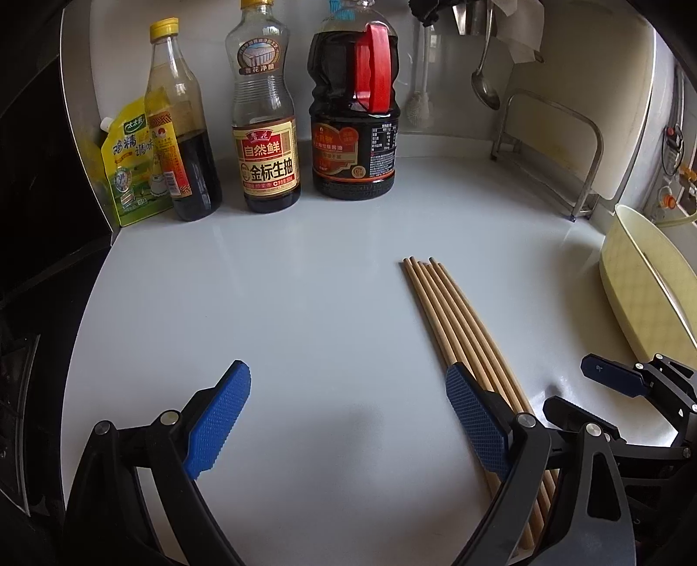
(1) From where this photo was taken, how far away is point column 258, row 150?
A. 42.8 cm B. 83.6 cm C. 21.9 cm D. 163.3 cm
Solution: C.
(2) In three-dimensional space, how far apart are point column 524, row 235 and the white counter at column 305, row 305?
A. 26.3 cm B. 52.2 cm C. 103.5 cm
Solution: A.
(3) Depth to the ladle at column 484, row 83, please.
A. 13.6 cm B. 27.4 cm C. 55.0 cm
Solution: B.
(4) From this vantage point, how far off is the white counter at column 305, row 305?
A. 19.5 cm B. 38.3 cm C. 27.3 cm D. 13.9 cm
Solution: A.
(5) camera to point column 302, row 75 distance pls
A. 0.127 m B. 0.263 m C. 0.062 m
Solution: B.
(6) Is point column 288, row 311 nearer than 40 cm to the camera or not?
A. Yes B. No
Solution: A.
